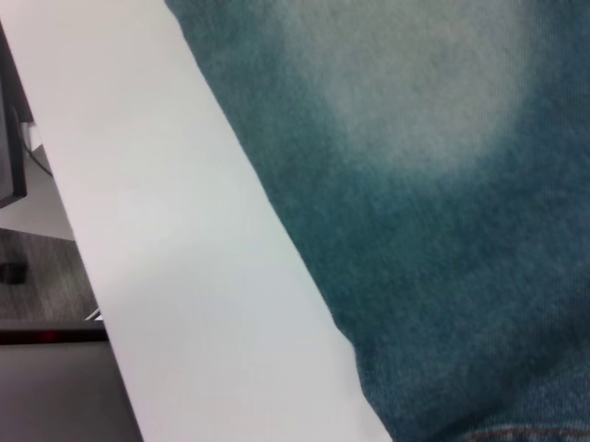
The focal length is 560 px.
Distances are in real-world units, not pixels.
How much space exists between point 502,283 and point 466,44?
9.2cm

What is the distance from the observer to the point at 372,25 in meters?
0.235

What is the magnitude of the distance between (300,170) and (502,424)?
12.4 cm

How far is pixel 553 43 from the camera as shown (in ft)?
0.667

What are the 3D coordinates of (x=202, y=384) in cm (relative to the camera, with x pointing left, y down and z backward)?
(4.4, 7.3, -25.4)

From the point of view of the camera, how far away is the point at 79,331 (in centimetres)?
59.9

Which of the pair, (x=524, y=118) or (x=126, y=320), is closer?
(x=524, y=118)

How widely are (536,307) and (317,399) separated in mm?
93

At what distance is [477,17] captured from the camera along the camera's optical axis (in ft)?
0.711

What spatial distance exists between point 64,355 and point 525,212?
49.5 cm

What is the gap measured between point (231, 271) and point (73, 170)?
117mm

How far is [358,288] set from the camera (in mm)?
220

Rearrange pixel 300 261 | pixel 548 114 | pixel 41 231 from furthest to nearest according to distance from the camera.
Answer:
1. pixel 41 231
2. pixel 300 261
3. pixel 548 114

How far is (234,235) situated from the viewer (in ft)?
0.837

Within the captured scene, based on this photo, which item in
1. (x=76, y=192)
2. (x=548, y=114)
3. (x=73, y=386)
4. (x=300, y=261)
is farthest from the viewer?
(x=73, y=386)

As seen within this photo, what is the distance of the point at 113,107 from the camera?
0.978 ft

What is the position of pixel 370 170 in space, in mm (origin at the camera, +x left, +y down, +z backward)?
(-28, -21, -225)

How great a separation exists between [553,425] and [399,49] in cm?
15.1

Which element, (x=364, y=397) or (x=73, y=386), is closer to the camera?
(x=364, y=397)

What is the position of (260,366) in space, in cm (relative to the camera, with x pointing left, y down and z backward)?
(1.7, 6.3, -24.2)

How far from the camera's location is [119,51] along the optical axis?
302 millimetres

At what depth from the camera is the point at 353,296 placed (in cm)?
22.0

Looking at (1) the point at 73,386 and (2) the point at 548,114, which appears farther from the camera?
(1) the point at 73,386
